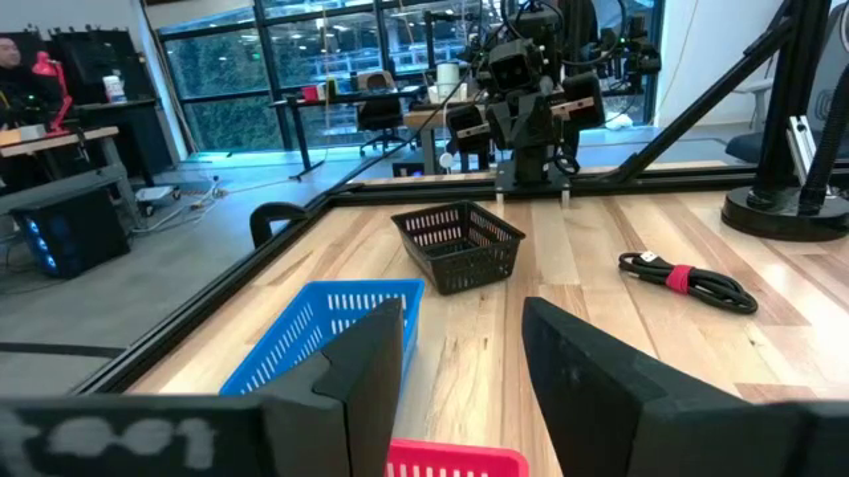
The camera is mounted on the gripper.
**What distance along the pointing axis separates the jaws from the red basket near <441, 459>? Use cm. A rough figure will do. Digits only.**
6

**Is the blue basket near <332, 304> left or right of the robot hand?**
left

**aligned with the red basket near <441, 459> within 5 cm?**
No.

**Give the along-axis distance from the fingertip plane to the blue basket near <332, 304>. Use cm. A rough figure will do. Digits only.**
26

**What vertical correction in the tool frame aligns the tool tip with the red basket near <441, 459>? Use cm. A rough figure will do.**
11 down

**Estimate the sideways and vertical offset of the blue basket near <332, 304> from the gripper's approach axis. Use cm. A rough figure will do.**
10 to the left, then 14 down

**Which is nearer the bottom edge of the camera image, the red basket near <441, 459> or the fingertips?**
The red basket near <441, 459>.

